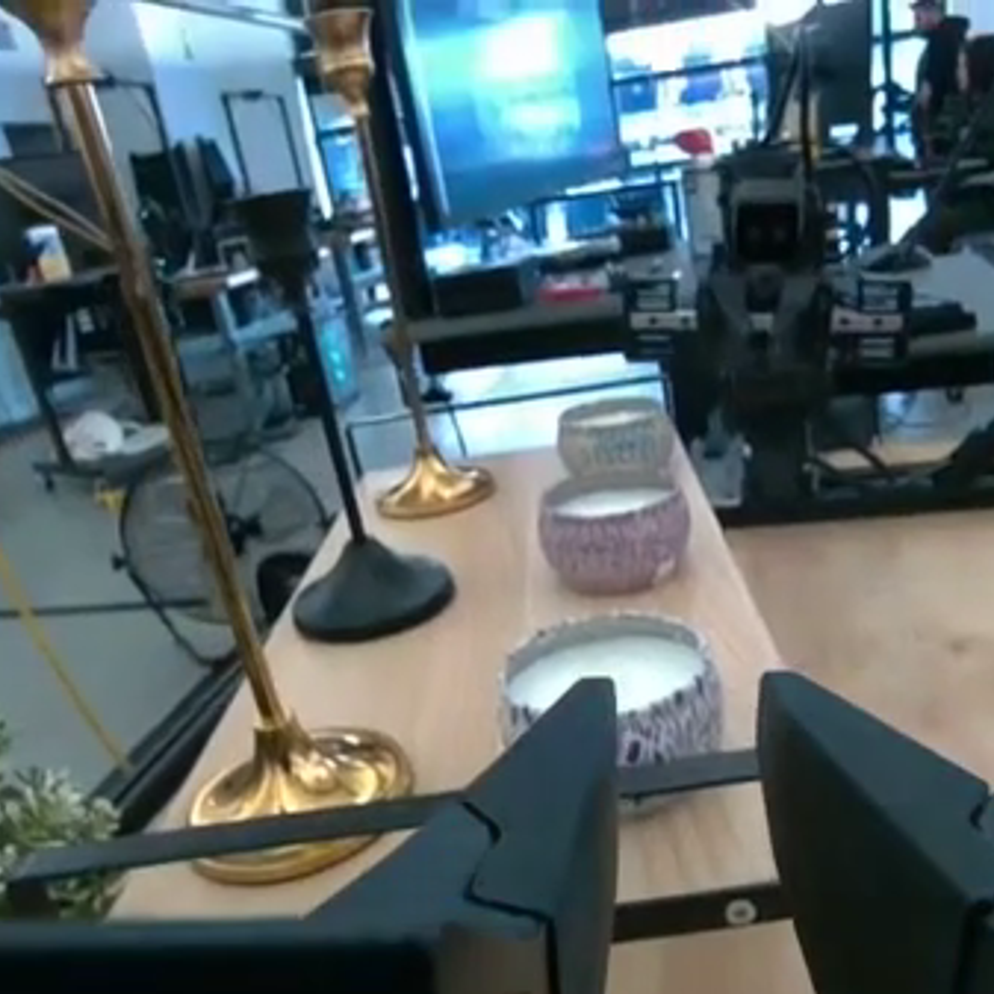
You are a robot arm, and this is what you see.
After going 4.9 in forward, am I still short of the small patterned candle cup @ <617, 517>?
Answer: Yes
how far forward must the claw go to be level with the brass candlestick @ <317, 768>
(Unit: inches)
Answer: 5.4 in ahead.
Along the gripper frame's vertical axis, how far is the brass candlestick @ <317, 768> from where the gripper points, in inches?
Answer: Moving 3.9 in down aligns it.
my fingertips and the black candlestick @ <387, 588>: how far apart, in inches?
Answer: 11.5 in from the fingertips.
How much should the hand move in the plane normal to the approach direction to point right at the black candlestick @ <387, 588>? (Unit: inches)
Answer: Move the gripper 3.7 in left and 3.7 in down.
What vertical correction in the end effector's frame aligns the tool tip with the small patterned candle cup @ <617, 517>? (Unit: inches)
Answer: Shift 2.4 in down.
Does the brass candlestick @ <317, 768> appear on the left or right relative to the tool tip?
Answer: From what I can see, left.
